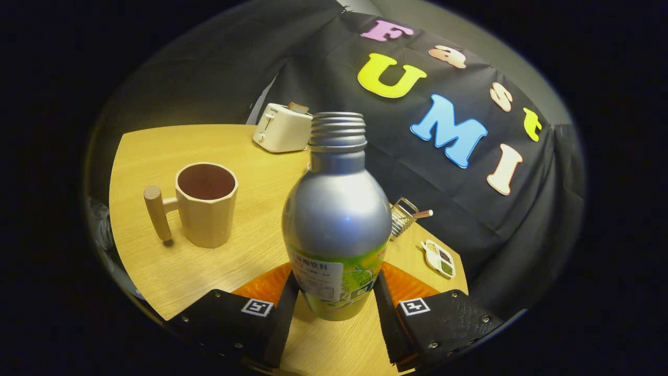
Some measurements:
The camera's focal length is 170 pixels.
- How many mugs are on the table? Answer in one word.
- One
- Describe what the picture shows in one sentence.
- A gripper is at a silver and green bottle over a wooden table with a mug and a toaster, in front of a dark cloth with colourful letters on it.
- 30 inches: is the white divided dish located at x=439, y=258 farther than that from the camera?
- Nope
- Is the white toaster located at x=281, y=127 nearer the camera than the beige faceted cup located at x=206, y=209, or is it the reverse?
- The beige faceted cup
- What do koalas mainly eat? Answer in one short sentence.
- Koalas mainly eat eucalyptus leaves.
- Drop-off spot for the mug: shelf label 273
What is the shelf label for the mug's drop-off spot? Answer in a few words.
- Shelf label 273
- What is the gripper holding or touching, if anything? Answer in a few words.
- A silver and green bottle
